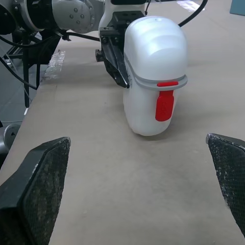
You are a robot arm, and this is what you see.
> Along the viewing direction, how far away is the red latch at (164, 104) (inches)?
6.5 inches
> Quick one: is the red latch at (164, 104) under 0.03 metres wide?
Yep
